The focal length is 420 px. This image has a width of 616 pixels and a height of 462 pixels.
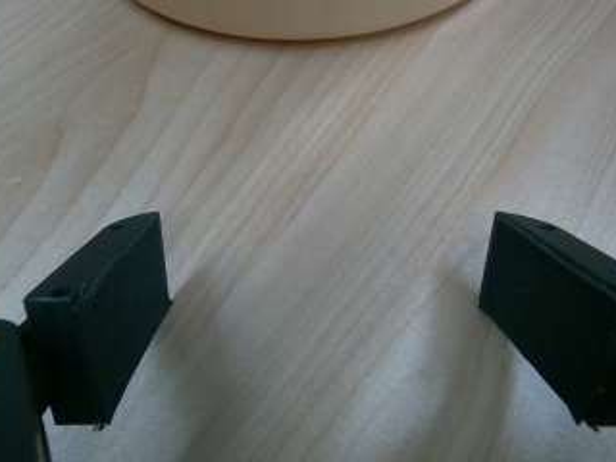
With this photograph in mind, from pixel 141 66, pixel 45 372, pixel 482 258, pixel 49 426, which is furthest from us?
pixel 141 66

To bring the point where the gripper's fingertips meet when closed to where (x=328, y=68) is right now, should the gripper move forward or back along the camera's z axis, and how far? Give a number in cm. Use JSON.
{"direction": "forward", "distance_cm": 2.7}

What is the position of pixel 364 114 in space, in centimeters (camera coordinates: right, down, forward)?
(1.8, -3.7, 13.2)

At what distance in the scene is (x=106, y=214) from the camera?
0.116 m

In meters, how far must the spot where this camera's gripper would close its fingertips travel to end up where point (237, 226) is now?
0.026

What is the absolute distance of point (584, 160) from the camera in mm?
125

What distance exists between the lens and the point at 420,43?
14.7 cm

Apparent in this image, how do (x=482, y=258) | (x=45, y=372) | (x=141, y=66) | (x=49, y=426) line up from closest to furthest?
(x=45, y=372) → (x=49, y=426) → (x=482, y=258) → (x=141, y=66)

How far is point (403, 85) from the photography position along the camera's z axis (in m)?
0.138

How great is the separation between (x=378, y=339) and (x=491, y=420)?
3.0 cm

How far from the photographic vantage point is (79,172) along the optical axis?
0.122 meters

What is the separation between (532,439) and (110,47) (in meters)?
0.171

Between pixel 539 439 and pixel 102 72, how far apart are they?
0.538 ft

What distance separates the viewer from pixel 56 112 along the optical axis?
0.132 metres

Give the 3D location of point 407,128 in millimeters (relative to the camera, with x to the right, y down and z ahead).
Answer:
(30, -32, 130)

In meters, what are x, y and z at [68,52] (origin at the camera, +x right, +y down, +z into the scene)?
(-0.085, -0.063, 0.144)

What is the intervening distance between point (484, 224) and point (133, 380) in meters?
0.098

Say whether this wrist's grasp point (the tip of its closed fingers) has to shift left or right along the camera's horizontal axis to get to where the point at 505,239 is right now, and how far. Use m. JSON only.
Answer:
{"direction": "right", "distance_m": 0.035}

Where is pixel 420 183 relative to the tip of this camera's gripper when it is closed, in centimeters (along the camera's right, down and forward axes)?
(2.7, -2.1, 0.7)

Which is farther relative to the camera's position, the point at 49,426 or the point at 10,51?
the point at 10,51

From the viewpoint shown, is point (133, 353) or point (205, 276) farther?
point (205, 276)

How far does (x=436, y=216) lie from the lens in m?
0.116

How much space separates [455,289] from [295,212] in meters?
0.046

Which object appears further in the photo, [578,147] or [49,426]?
[578,147]

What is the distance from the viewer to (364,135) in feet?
0.422

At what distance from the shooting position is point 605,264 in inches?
2.76

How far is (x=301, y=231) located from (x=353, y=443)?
0.173 ft
